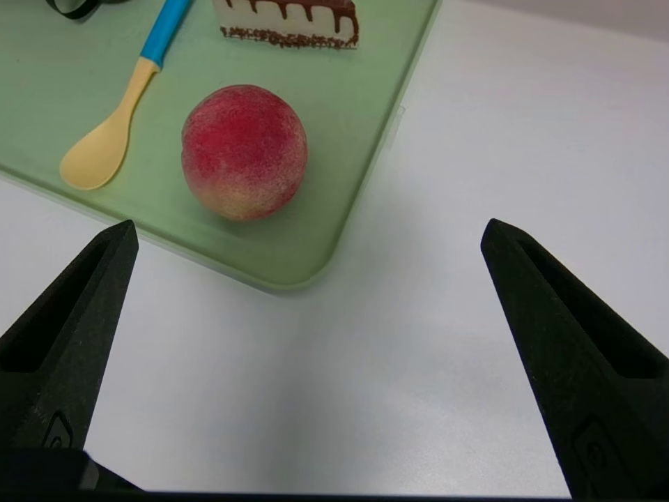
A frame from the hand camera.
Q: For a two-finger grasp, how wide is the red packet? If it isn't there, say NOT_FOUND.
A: NOT_FOUND
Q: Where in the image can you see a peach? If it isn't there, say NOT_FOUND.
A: [243, 149]
